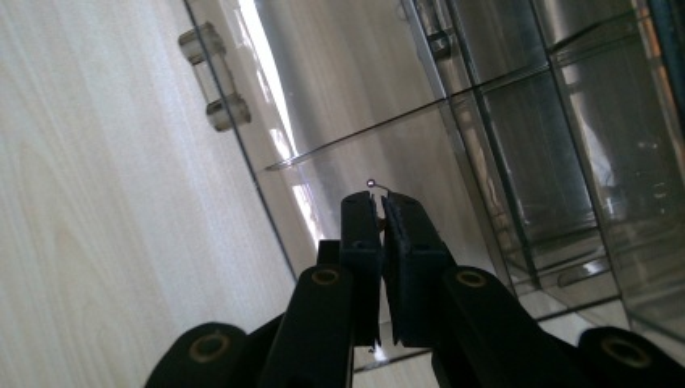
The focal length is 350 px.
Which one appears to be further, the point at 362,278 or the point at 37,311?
the point at 37,311

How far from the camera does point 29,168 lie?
0.543 feet

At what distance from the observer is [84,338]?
6.80 inches

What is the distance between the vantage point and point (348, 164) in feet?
0.541

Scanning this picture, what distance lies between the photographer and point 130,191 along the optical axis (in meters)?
0.166

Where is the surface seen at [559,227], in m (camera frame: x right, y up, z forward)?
(0.104, -0.016, 0.166)

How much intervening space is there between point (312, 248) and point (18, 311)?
0.486 feet

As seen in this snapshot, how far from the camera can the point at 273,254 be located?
16.9cm

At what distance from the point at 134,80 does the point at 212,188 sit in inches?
2.41

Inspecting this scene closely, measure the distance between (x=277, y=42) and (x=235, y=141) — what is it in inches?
1.94

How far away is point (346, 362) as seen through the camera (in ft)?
0.164

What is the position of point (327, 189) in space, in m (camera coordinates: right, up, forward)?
(-0.007, 0.002, 0.166)

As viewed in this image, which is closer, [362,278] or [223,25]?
[362,278]

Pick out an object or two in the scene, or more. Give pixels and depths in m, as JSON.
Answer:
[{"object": "divided box", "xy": [500, 138], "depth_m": 0.163}]

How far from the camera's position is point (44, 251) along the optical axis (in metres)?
0.169

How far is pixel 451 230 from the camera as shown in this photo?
0.167 meters

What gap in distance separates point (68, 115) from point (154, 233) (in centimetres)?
6.8
